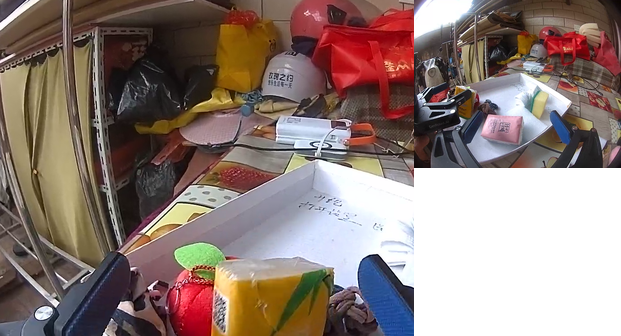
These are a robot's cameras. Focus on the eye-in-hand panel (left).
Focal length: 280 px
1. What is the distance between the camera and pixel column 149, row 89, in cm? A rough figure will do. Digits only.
86
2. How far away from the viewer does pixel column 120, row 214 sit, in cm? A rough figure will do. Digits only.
102
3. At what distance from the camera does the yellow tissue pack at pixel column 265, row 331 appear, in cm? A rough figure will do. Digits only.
9
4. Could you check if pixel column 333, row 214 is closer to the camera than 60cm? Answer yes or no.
Yes
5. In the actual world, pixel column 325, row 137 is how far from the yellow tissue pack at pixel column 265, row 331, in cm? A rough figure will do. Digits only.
45
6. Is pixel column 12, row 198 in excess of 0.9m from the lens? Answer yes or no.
Yes
